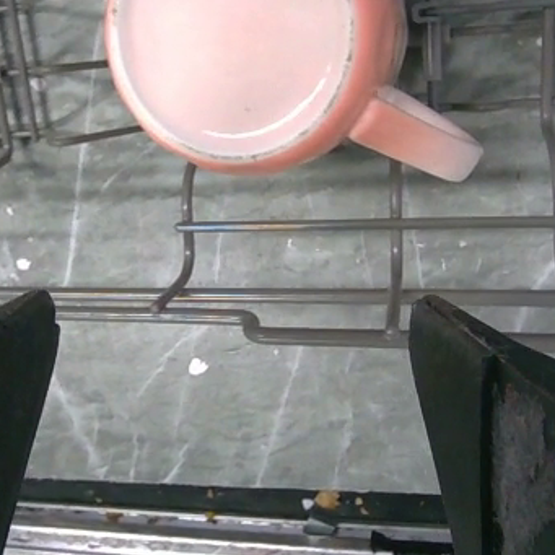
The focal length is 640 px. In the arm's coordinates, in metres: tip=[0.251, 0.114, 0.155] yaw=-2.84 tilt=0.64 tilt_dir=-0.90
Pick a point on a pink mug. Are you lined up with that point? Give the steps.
Pink mug: pixel (256, 21)
Spot straight below the gripper: (335, 176)
Gap right in the image: about -0.008 m
Gap up in the image: about 0.062 m
Image right, in the arm's axes = (cos(yaw), sin(yaw)) = (cos(-2.84), sin(-2.84)) = (-0.955, -0.297)
Image up, in the arm's axes = (-sin(yaw), cos(yaw)) = (0.297, -0.955)
Move = gap right * image right + gap up * image up = -0.008 * (-0.955, -0.297) + 0.062 * (0.297, -0.955) = (0.026, -0.057) m
Target = tip + move = (0.251, 0.114) + (0.026, -0.057) = (0.277, 0.057) m
Length of the move = sqrt(0.026^2 + (-0.057)^2) = 0.063 m
Lined up (within 0.02 m)? 0.063 >= 0.02, so no
